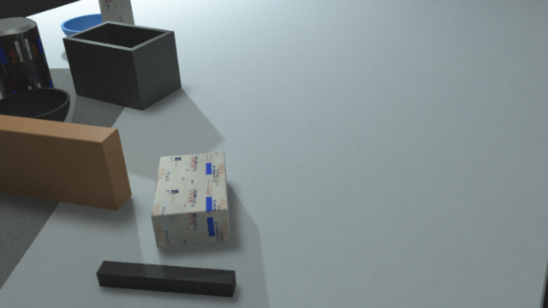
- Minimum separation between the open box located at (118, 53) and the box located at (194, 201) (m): 0.192 meters
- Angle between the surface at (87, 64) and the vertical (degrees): 0°
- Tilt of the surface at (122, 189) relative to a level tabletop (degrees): 90°
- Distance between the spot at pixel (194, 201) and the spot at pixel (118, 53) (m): 0.305 meters
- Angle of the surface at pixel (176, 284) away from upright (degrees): 1°
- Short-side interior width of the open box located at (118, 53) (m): 0.073 meters
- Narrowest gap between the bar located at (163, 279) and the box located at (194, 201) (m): 0.035 meters
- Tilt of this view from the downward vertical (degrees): 59°
